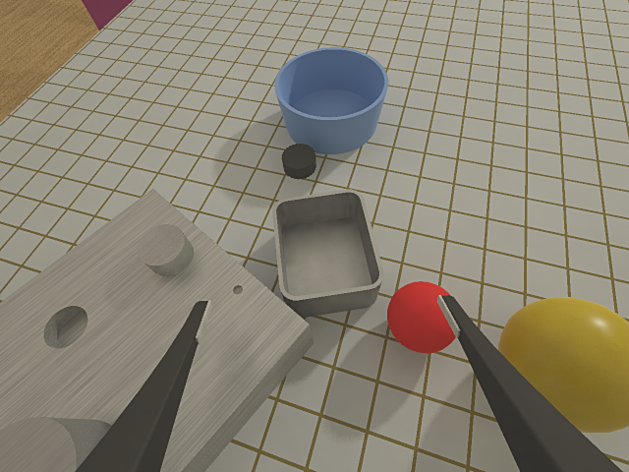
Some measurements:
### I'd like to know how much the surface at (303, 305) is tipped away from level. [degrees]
90°

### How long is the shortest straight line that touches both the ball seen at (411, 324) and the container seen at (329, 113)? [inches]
5.4 inches

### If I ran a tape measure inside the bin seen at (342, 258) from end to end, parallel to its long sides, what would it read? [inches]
2.8 inches

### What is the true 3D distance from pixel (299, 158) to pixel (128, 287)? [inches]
6.4 inches

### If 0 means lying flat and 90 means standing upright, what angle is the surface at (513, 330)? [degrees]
77°

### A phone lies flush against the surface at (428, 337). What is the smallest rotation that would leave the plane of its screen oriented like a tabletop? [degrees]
51°

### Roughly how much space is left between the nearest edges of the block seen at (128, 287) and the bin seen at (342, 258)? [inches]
0.2 inches

